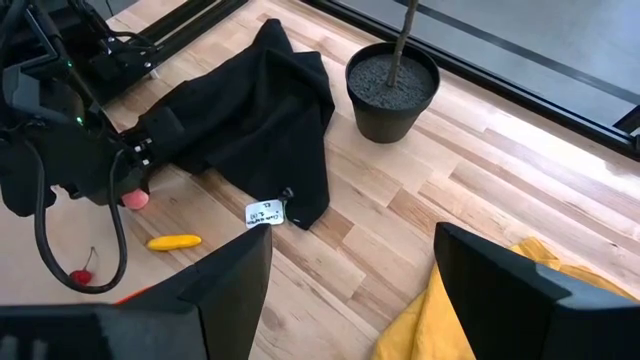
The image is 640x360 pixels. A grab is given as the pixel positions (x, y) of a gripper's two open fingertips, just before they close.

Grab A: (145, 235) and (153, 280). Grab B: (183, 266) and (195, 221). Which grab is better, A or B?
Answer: B

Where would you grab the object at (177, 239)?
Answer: [[174, 258], [177, 230]]

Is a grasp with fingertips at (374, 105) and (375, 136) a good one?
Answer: Yes

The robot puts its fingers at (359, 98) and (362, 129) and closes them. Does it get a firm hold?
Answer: No

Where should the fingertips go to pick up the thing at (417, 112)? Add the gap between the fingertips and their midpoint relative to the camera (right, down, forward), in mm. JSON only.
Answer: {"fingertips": [[404, 105], [404, 139]], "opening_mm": 54, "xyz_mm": [101, -76, 417]}

